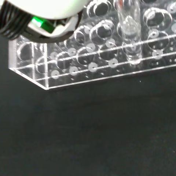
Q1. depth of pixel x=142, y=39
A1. 0.250 meters

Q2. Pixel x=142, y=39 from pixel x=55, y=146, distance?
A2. 0.154 meters

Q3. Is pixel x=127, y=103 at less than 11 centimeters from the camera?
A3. no

